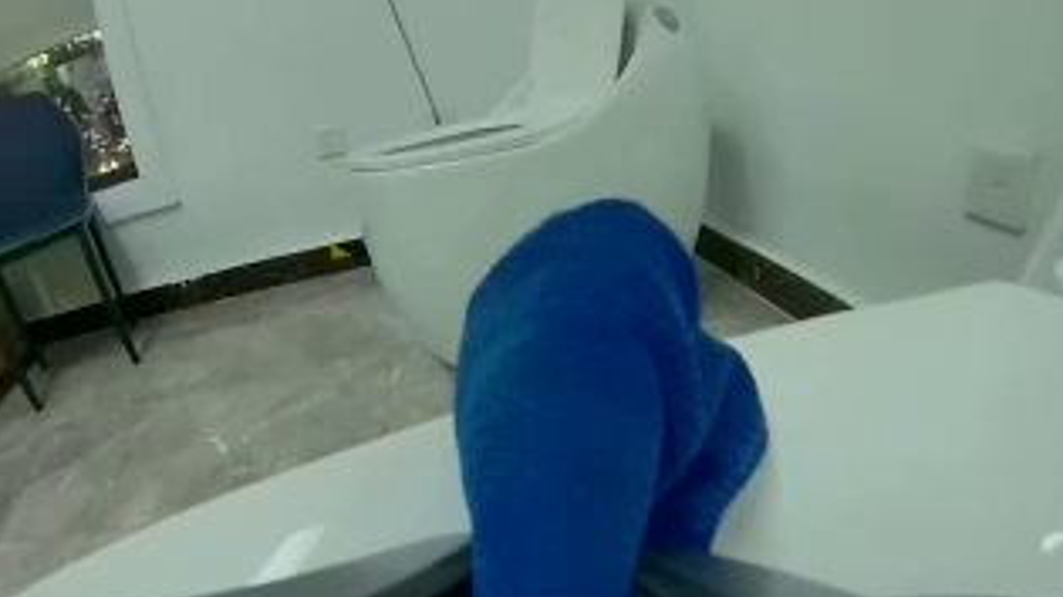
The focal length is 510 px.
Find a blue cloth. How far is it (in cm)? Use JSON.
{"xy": [612, 426], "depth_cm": 9.5}
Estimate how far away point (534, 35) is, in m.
1.02
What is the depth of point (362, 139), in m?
1.46
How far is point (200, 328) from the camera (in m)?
1.31
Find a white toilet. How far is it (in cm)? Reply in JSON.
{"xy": [602, 116], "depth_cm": 75.5}
